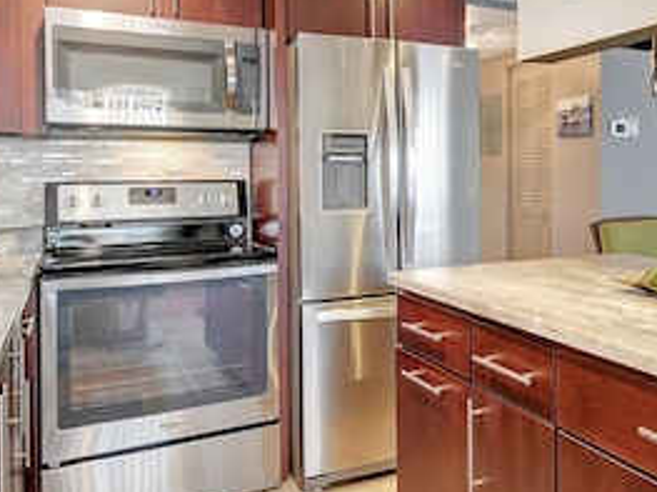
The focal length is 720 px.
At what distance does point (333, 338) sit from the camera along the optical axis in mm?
2987

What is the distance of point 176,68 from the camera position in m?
3.01

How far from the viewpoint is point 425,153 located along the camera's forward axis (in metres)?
3.00

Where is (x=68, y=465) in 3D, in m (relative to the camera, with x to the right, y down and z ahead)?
(-0.83, 0.72, 2.85)

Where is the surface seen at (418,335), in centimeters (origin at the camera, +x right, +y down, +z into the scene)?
(26, 25, 205)

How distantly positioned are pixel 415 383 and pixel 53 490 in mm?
1430

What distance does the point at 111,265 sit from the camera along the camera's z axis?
2.85m

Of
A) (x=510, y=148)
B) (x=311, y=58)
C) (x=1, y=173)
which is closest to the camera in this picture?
(x=311, y=58)

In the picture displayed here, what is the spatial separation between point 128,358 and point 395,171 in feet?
3.89

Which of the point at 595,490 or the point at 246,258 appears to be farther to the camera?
the point at 246,258

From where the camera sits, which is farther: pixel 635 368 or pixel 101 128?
pixel 101 128

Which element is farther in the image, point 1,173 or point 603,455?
point 1,173

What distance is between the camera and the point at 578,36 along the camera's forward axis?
7.14 feet

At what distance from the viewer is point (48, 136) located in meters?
3.34

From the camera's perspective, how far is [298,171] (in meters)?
2.90

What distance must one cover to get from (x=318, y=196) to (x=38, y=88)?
115 cm

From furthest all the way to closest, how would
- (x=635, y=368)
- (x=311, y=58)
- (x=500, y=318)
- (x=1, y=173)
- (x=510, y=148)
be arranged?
(x=510, y=148), (x=1, y=173), (x=311, y=58), (x=500, y=318), (x=635, y=368)

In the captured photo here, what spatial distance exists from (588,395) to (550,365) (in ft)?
0.41

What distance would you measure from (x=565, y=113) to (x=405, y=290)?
3.39 m

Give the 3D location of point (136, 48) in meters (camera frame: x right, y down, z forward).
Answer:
(-0.70, -0.77, 2.95)

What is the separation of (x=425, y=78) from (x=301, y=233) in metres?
0.81

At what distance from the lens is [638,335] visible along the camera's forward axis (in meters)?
1.28

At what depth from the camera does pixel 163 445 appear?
294 cm
